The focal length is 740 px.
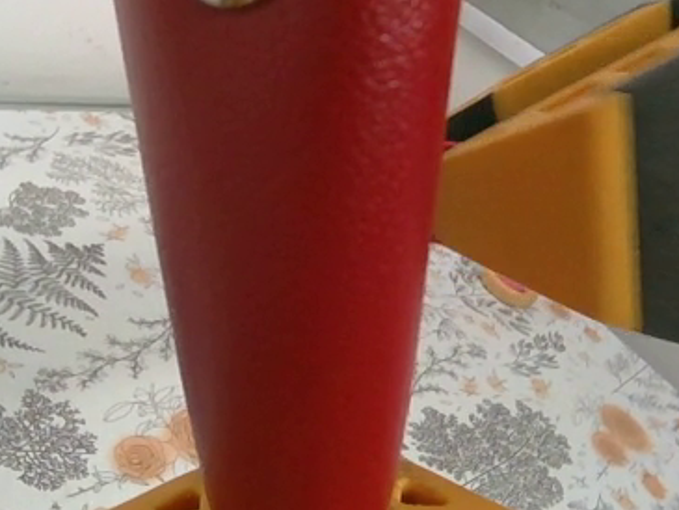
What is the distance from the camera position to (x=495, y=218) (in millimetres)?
124

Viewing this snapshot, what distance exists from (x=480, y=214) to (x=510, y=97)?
0.056m

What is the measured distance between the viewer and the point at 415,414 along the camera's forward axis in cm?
50.4

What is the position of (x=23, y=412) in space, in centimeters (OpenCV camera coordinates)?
(-16.2, 8.0, 36.5)

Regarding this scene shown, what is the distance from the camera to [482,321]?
2.099 ft

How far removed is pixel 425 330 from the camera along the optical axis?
23.20 inches

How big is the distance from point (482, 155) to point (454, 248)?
18 mm

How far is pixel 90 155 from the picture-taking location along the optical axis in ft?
1.866

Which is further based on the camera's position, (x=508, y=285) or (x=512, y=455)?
(x=508, y=285)

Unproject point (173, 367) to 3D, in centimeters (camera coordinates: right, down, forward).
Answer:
(-10.0, 6.7, 43.6)

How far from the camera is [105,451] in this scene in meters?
0.370

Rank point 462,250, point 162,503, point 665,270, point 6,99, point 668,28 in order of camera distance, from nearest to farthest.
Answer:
point 162,503 < point 665,270 < point 462,250 < point 668,28 < point 6,99

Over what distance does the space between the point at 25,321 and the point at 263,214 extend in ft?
1.324

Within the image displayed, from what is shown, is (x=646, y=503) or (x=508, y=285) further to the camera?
(x=508, y=285)

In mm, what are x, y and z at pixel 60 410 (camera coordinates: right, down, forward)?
(-147, 82, 376)

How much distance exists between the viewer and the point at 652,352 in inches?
31.56

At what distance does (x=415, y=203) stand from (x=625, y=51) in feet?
0.434

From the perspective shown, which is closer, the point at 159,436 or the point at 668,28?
the point at 668,28

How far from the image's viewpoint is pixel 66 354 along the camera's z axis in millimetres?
406

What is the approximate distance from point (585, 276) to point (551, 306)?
2.068 ft

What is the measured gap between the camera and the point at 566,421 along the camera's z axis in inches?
22.81

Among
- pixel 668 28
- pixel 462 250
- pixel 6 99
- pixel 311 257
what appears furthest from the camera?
pixel 6 99

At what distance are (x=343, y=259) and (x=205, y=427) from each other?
0.019 meters
